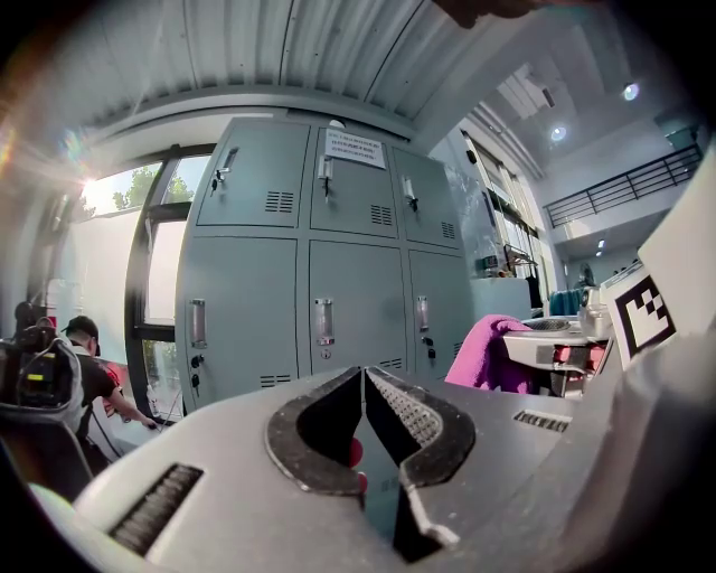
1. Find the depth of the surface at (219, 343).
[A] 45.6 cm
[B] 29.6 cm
B
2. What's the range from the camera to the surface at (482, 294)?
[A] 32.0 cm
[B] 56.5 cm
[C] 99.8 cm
B
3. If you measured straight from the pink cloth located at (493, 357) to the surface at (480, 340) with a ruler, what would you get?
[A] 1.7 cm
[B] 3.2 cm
B
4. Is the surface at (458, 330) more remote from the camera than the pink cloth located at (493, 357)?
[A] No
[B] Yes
B
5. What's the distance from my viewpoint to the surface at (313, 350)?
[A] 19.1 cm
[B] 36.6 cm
B
